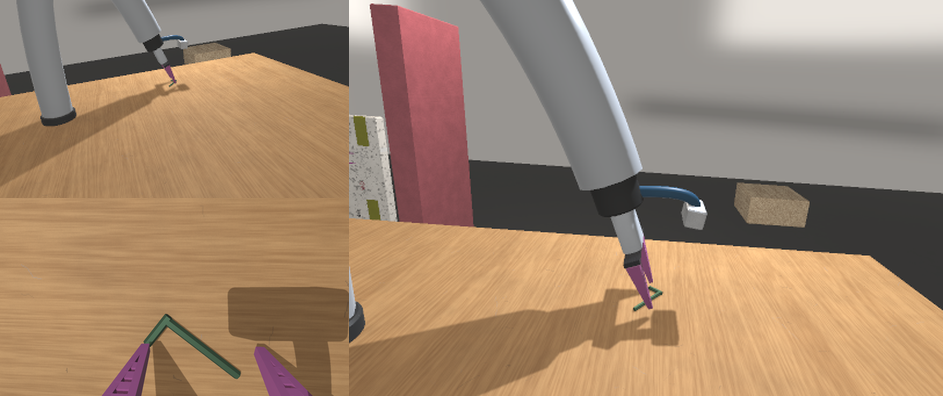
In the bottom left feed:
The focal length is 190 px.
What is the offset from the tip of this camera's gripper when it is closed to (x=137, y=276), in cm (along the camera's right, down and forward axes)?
(-3.7, -4.1, 0.8)

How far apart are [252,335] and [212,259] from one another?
0.168ft

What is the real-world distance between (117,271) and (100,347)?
5.0 cm

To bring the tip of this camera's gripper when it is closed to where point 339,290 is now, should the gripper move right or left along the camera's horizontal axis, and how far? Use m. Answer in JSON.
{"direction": "right", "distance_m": 0.077}

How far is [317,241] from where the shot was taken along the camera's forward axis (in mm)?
103

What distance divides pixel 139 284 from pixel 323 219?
0.107m

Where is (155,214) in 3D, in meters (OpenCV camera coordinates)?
(-0.011, -0.046, 0.106)

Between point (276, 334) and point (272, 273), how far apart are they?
3.6cm

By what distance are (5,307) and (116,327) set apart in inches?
2.87

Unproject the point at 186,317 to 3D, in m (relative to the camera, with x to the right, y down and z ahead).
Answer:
(0.008, 0.013, 0.113)

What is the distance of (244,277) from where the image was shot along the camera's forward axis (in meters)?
0.108

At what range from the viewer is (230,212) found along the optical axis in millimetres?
103

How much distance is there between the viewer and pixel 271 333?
112 mm

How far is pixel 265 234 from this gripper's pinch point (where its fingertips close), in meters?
0.072

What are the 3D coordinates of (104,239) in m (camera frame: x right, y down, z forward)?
(-0.041, -0.033, 0.110)

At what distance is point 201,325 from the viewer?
0.114 metres

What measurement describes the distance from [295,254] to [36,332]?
163mm

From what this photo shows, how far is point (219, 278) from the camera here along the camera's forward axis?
0.109 m

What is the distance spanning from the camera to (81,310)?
0.384 feet

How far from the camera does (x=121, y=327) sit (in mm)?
117

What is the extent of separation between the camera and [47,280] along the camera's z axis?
0.116 m
